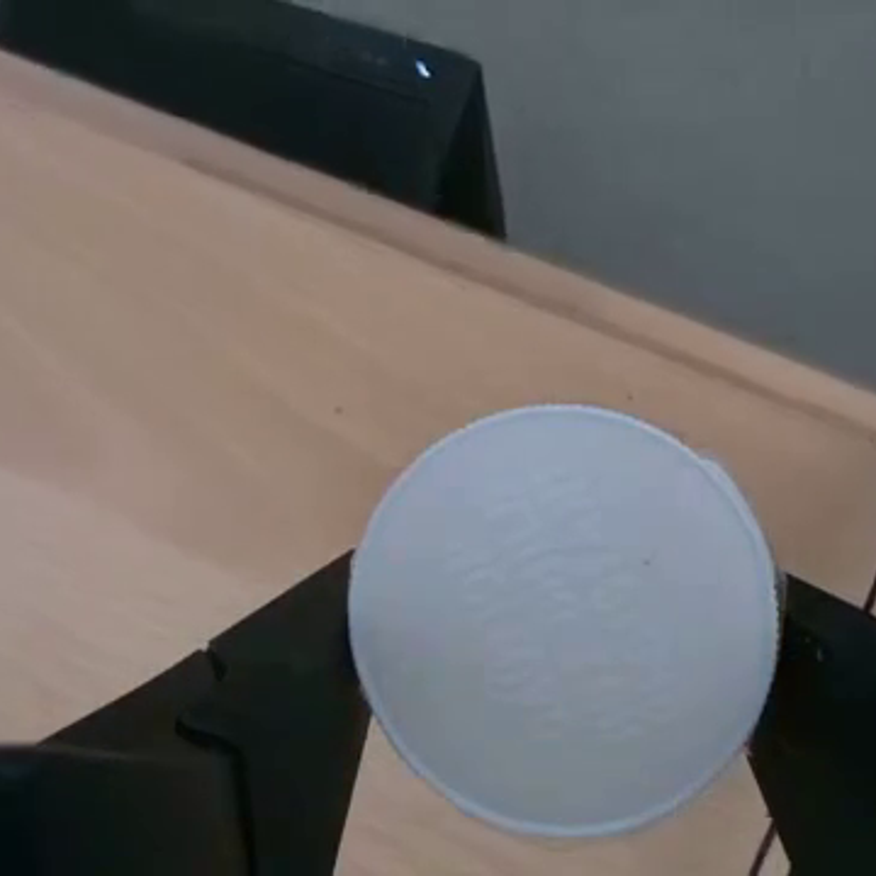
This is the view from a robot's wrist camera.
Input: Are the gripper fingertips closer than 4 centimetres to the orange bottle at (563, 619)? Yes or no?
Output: yes
